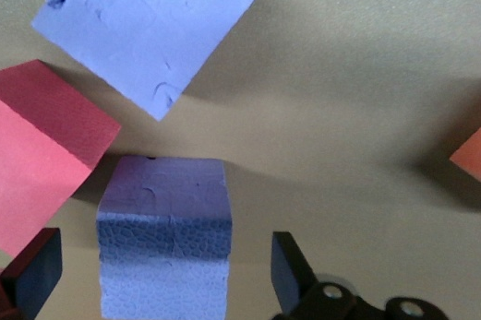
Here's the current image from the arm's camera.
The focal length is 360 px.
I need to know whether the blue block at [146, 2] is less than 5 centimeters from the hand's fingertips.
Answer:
No
